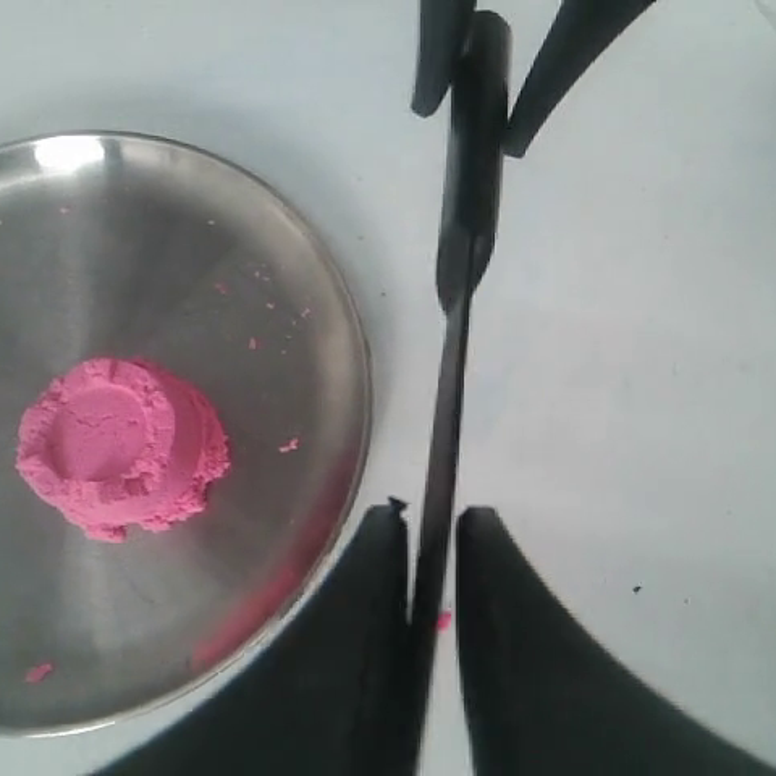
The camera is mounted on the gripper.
Comparing how far the dough and the plate are from the camera, the nearer is the dough.
For the dough, the width is 0.081 metres.
